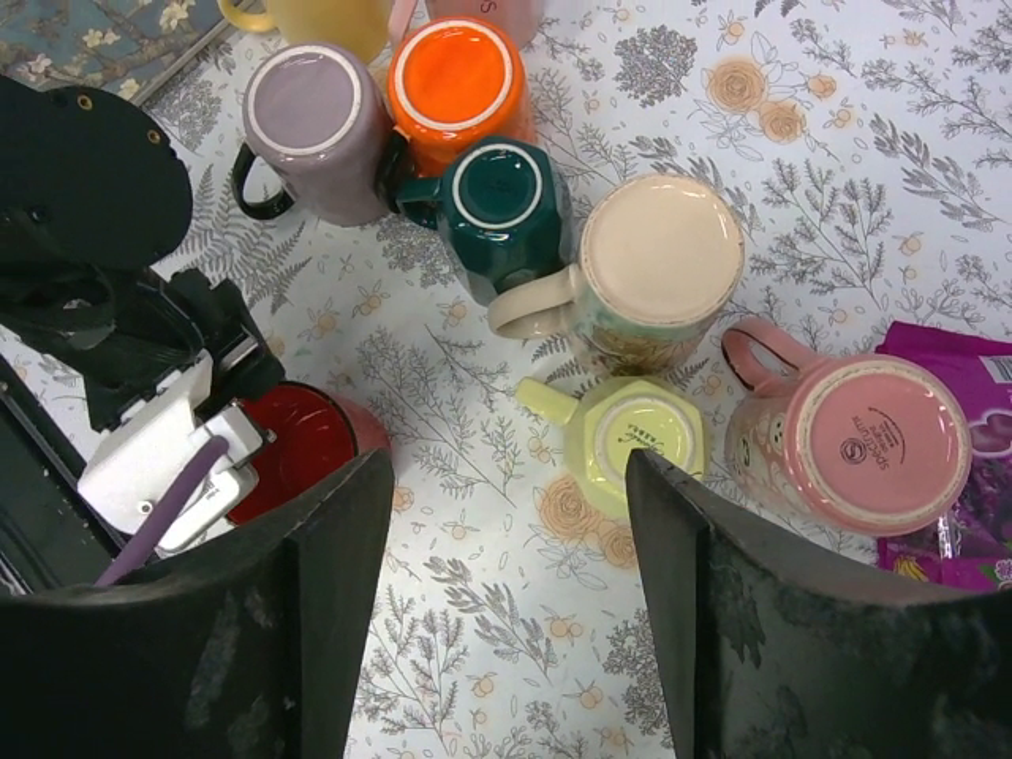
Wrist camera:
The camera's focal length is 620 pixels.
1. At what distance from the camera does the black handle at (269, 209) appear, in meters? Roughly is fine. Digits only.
0.43
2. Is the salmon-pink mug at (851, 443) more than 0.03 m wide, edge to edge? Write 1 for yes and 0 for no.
1
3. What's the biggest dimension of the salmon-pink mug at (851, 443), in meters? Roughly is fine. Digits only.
0.12
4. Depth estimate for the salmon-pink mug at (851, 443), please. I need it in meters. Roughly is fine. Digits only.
0.29
